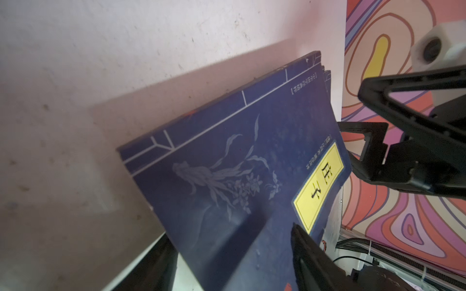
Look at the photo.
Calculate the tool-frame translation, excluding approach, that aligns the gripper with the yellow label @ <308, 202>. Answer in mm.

Right: 65 mm / down: 20 mm

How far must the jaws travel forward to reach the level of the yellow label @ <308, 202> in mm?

About 43 mm

